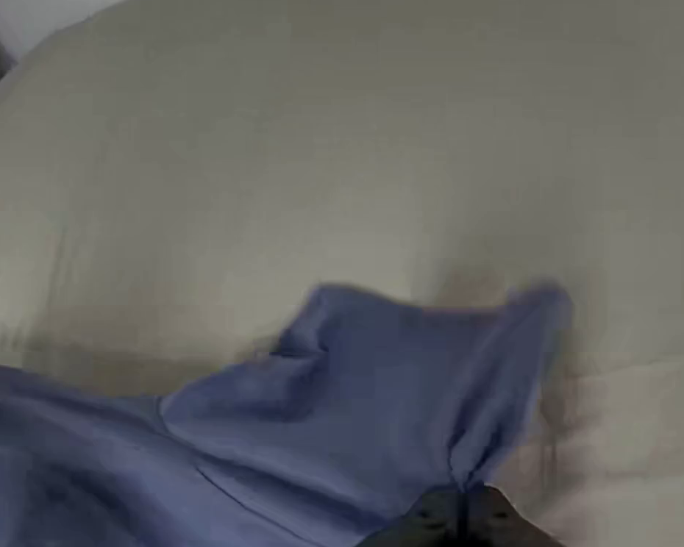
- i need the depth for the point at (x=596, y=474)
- ~19.0 centimeters
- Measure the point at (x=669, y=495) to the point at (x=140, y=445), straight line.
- ~32.2 centimeters
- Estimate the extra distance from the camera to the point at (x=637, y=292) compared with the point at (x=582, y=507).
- ~4.0 centimeters
